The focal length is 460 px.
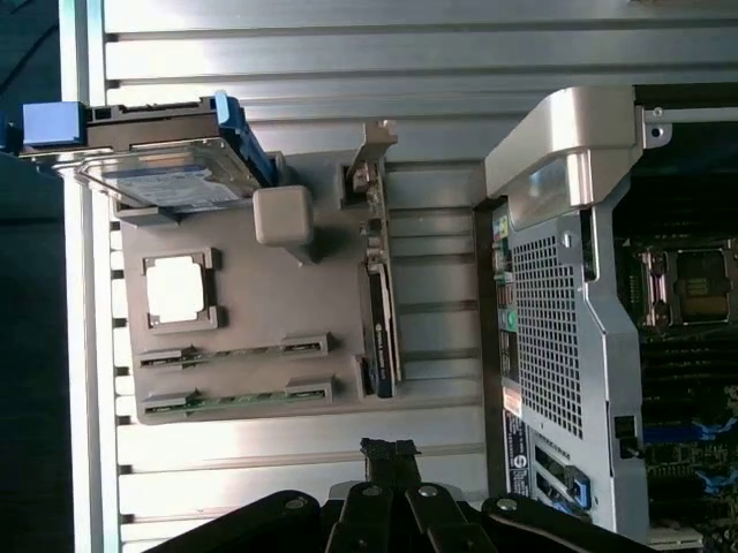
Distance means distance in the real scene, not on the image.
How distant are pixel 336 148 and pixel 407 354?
183mm

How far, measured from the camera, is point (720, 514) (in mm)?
363

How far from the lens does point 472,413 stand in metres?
0.38

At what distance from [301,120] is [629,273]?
0.30m

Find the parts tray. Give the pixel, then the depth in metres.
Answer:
(247, 301), 0.366 metres

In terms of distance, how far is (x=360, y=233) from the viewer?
33.9cm

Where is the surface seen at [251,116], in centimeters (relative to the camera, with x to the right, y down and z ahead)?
(-9.8, -14.0, 38.4)

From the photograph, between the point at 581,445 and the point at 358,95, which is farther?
the point at 358,95

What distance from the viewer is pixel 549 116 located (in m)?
0.23

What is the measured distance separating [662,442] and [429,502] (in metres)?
0.35

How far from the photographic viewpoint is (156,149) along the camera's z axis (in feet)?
0.75

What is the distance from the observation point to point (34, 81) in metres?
1.25

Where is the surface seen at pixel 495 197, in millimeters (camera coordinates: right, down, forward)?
(91, -60, 324)

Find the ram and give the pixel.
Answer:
[236,399]

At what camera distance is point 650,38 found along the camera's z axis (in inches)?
15.62

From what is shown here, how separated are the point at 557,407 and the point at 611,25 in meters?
0.34

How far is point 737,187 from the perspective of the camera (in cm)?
37.0

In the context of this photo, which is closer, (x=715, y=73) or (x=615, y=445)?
(x=615, y=445)

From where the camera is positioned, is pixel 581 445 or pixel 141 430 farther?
pixel 141 430
